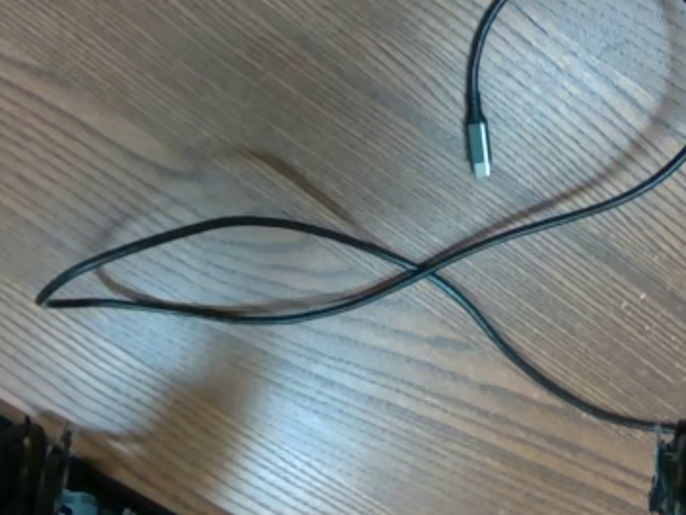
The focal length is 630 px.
> The point at (148, 346) is how far from the point at (63, 257) (cm)?
7.1 centimetres
> Compute the depth of the point at (183, 278) in camera coordinates. [cm]
36.7 centimetres
> How far away from the viewer does the point at (436, 510) sit (cm)?
40.6 centimetres
> Find the distance between the point at (412, 205) and the camera. [cm]
34.4 centimetres
> depth of the point at (148, 346)
[cm]
38.3 centimetres
